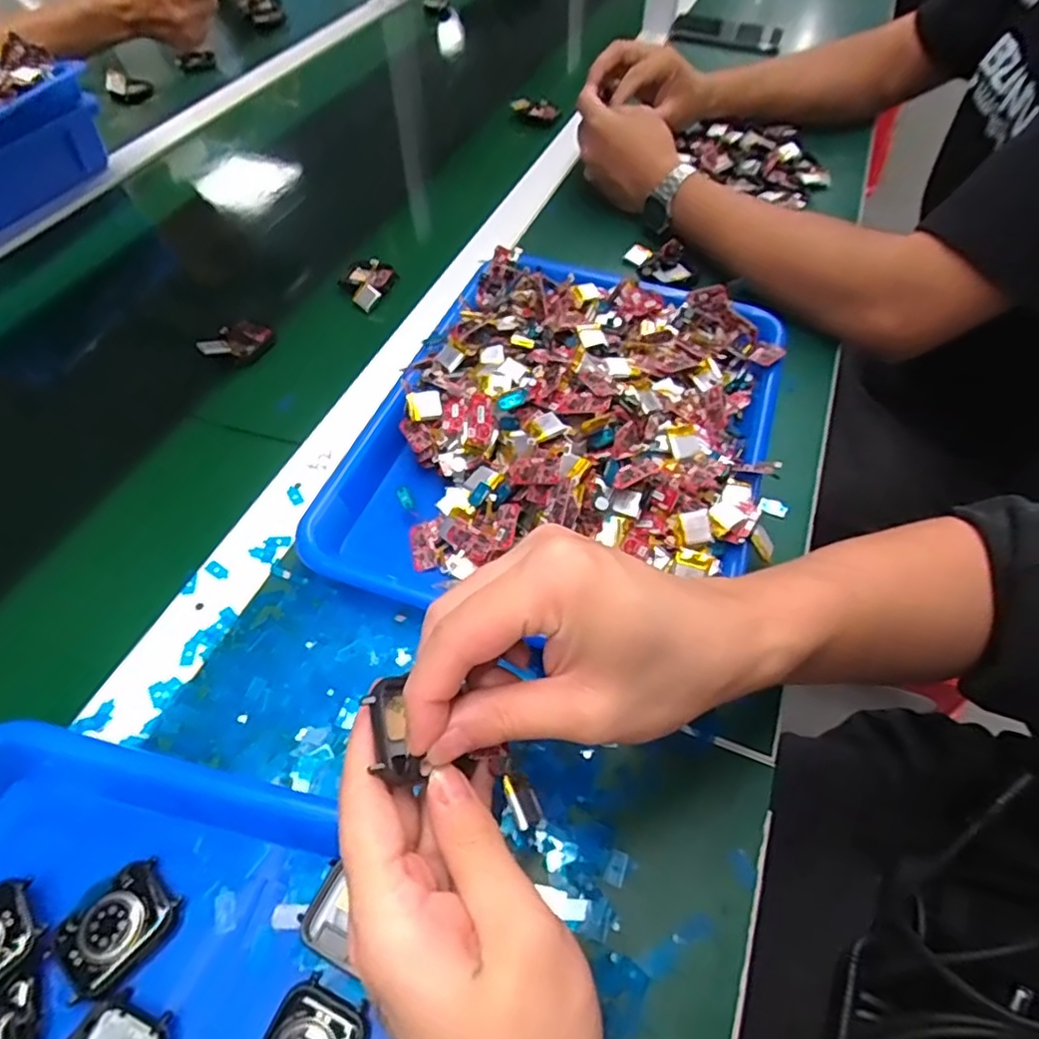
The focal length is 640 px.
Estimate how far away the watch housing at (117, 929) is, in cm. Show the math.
Edges: (66, 977), (168, 884)
Actual size: about 5.8 cm
Apparent size = sqrt((168 - 66)^2 + (977 - 884)^2) = 138 px
Distance from the camera = focal length * actual size / apparent size = 640 * 5.8 / 138 = 26.9 cm
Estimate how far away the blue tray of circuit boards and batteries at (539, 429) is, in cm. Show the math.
Edges: (303, 518), (757, 518)
Actual size: about 30.3 cm
Apparent size = 757 - 303 = 454 px
Distance from the camera = focal length * actual size / apparent size = 640 * 30.3 / 454 = 42.7 cm
